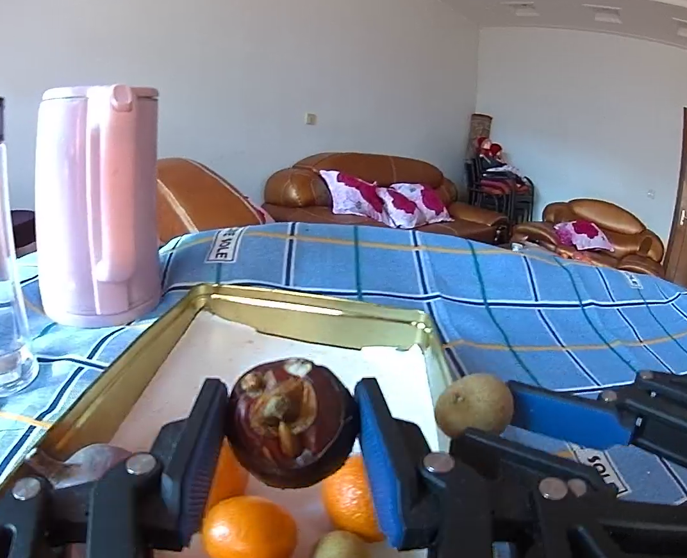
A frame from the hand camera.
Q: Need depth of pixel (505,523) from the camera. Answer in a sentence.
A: In this image, the depth of pixel (505,523) is roughly 6 centimeters.
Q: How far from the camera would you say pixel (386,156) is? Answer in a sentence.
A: The estimated depth of pixel (386,156) from the camera is 326 centimeters.
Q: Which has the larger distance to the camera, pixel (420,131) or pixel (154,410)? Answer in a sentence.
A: Between pixel (420,131) and pixel (154,410), the more distant from the lens is pixel (420,131).
